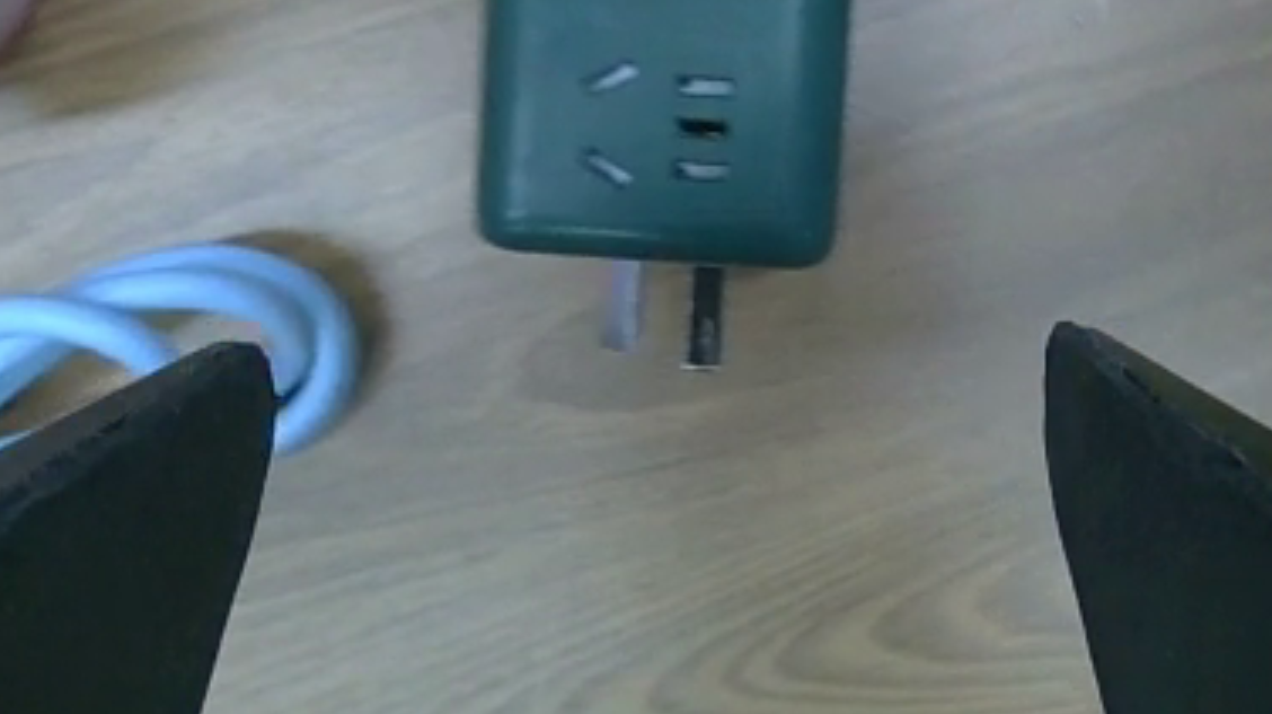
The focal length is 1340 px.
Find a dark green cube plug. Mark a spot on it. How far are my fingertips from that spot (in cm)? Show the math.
Where the fingertips would meet: at (652, 369), depth ≈ 14.9 cm
Dark green cube plug: at (664, 69), depth ≈ 20.7 cm
Ahead = object depth - fingertip depth = 20.7 - 14.9 = 5.8 cm
Right of the fingertips ≈ 0.0 cm
Down from the fingertips ≈ -3.9 cm
Straight-line distance = sqrt(ahead^2 + right^2 + down^2) = sqrt(5.8^2 + 0.0^2 + (-3.9)^2) = 7.0 cm
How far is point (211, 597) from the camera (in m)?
0.134
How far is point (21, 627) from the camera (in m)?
0.097
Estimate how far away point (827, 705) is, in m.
0.269
